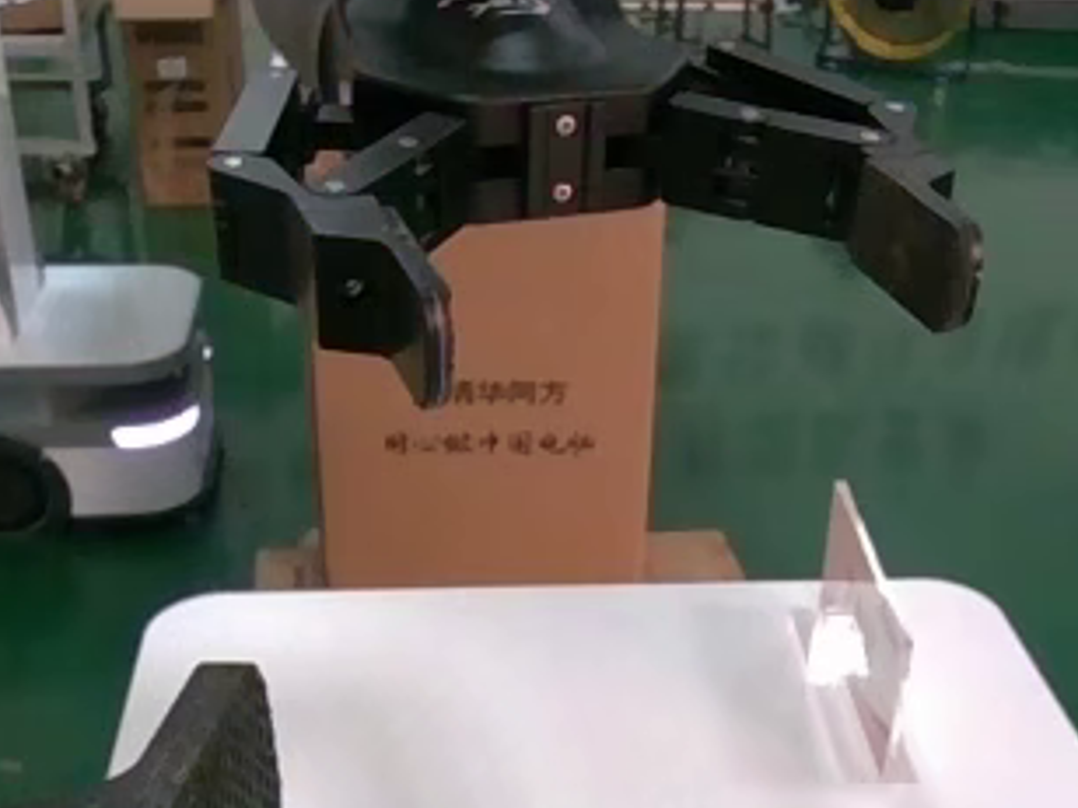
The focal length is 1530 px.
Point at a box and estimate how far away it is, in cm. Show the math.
Pixel: (491, 491)
Edges: (312, 399), (655, 393)
Size in pixels = √((655 − 312)² + (399 − 393)²) = 343 px
True size ≈ 35.6 cm
Depth = focal length × true size ÷ size in pixels = 1530 × 35.6 ÷ 343 = 158.8 cm
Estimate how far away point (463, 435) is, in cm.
161.3
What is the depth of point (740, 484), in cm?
266.5
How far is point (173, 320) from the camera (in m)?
2.369
